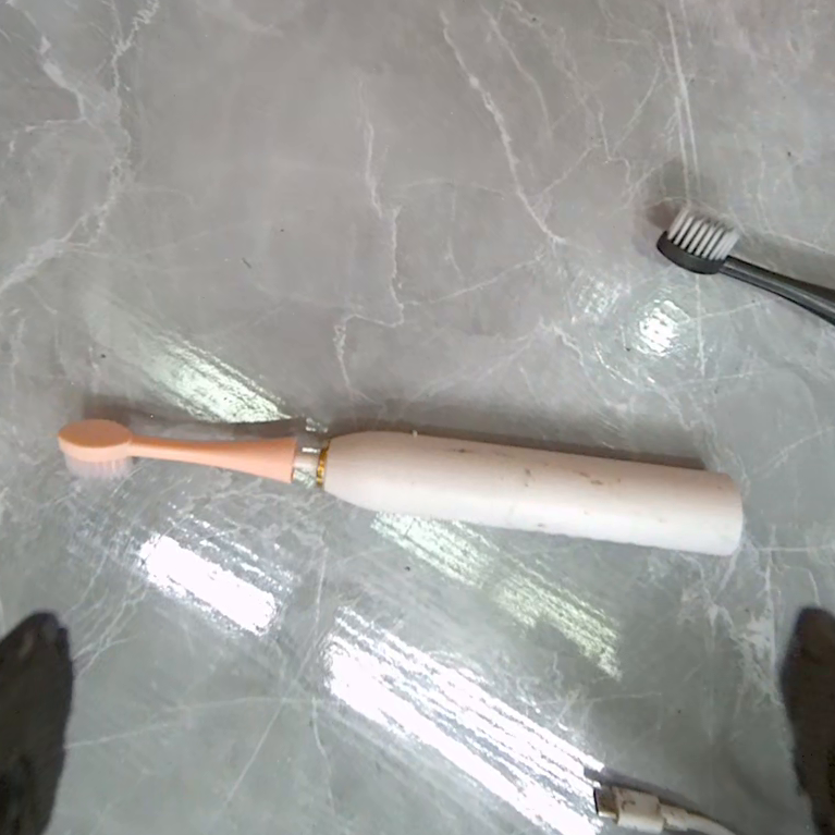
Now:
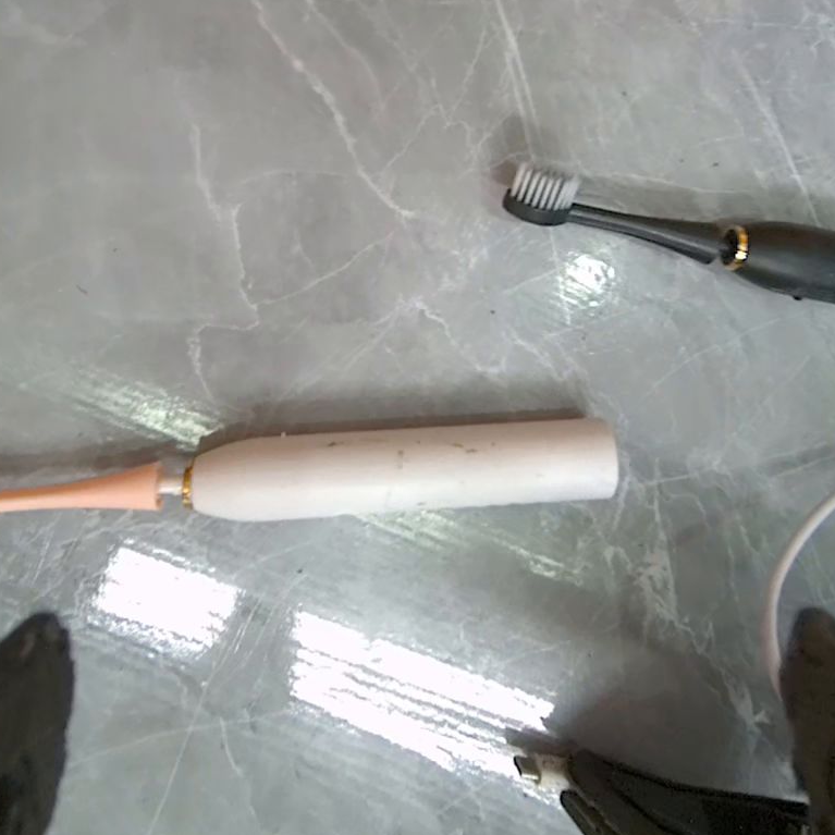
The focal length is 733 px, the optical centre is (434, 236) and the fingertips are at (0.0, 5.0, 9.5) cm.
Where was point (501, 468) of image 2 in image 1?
[625, 505]
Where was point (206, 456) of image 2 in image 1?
[340, 440]
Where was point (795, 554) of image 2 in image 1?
out of view
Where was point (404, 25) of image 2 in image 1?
[580, 57]
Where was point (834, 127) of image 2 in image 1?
out of view
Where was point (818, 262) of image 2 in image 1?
out of view
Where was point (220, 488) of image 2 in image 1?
[351, 473]
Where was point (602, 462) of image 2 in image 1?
[727, 519]
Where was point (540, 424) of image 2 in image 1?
[665, 469]
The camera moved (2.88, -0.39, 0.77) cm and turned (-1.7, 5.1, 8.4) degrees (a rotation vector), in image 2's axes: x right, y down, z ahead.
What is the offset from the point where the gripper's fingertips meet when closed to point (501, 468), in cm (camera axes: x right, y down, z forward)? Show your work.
Same point in image 1: (625, 505)
Lens distortion: small
Corrected for the turn = (625, 505) rotated by (1.7, -5.1, -8.4) degrees = (590, 450)
Disparity in x = 590 - 501 = 89 px
Pixels from centre = 590 - 434 = 156 px
Depth = (focal length · move right - pixels from centre · move ahead) / disparity = (733 · 2.88 - 156 · 0.77) / 89 = (2111.04 - 120.12) / 89 = 1990.92 / 89 = 22.4 cm
Right of the camera ≈ 2.1 cm
Down from the camera ≈ 6.7 cm
Offset = (right, down, depth) - fingertips = (2.1, 6.7, 22.4) - (0.0, 5.0, 9.5) = (2.1, 1.7, 12.9) cm
If I closed now, would that point be between the fingertips? no
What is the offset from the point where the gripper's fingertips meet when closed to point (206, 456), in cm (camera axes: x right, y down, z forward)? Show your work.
Same point in image 1: (340, 440)
Lens distortion: small
Corrected for the turn = (340, 440) rotated by (1.7, -5.1, -8.4) degrees = (304, 436)
Disparity in x = 304 - 206 = 98 px
Pixels from centre = 304 - 434 = -130 px
Depth = (focal length · move right - pixels from centre · move ahead) / disparity = (733 · 2.88 - (-130) · 0.77) / 98 = (2111.04 - (-100.1)) / 98 = 2211.14 / 98 = 22.6 cm
Right of the camera ≈ -7.0 cm
Down from the camera ≈ 6.4 cm
Offset = (right, down, depth) - fingertips = (-7.0, 6.4, 22.6) - (0.0, 5.0, 9.5) = (-7.0, 1.4, 13.1) cm
If I closed now, would that point be between the fingertips? no
